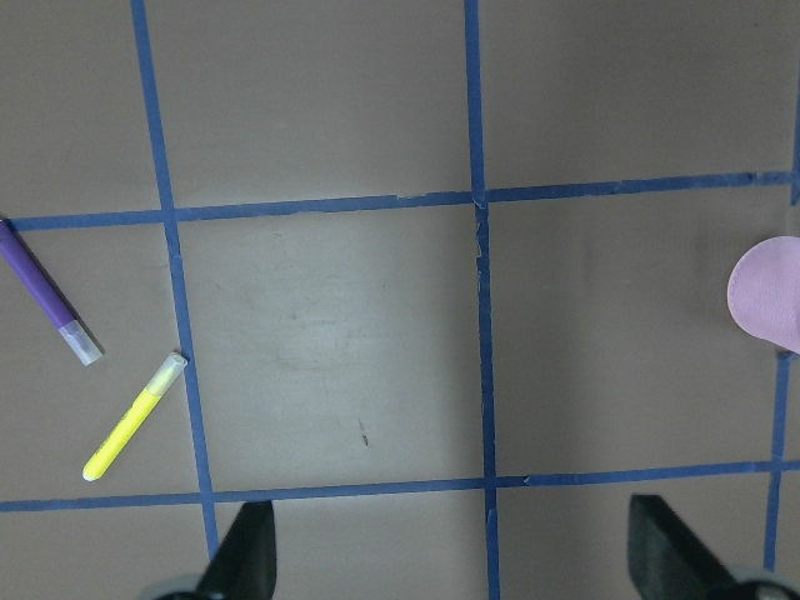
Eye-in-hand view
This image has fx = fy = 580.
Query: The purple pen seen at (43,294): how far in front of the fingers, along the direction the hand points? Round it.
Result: approximately 12 inches
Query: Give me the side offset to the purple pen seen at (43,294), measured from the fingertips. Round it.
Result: 12 inches left
